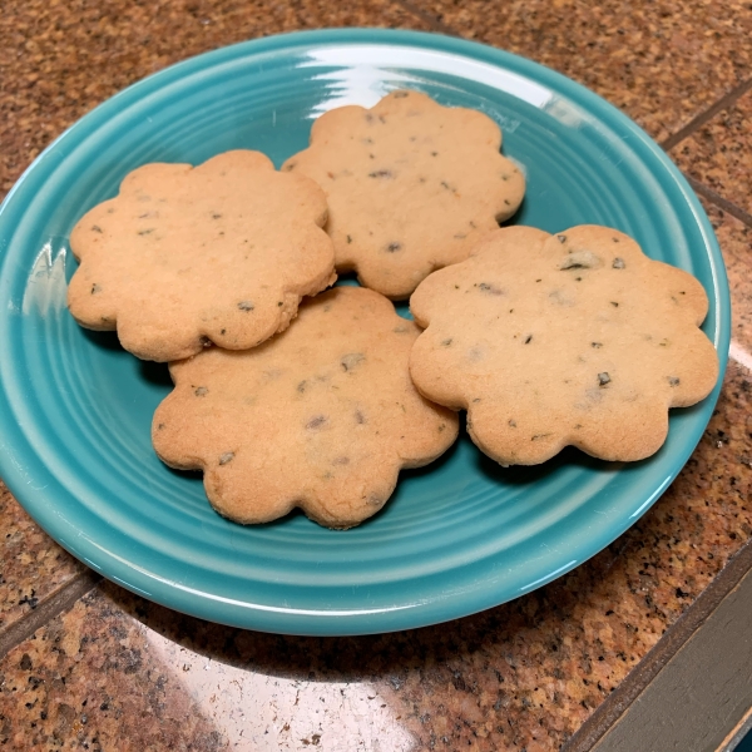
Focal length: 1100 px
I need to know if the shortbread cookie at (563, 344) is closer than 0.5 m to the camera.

Yes

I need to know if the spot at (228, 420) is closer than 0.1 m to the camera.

No

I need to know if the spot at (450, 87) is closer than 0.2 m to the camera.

No

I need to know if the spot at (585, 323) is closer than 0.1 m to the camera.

No

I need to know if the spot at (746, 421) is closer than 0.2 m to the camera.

No

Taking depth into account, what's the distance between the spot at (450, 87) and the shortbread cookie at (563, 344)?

I'd say 11.3 cm.

